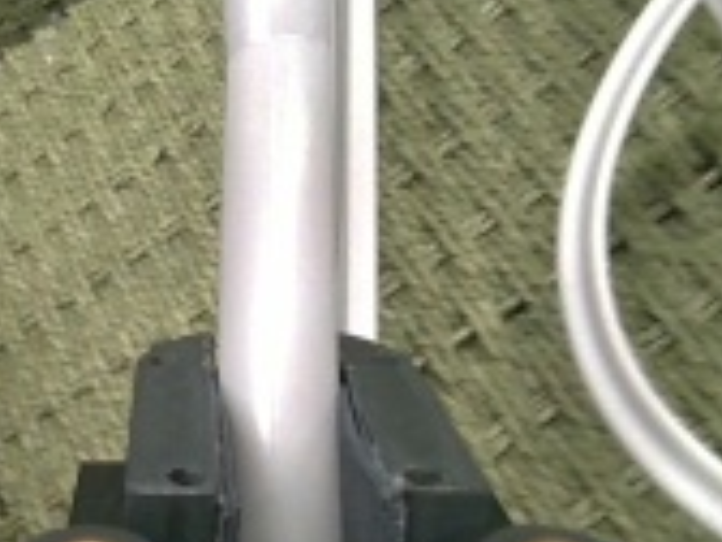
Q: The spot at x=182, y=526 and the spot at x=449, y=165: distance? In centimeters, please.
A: 17.8 centimeters
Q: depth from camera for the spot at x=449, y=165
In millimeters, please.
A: 243 millimeters
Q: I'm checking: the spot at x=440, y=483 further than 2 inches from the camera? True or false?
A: True
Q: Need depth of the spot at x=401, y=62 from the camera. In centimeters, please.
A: 26.2 centimeters
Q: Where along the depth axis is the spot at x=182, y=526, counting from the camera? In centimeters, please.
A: 7.6 centimeters
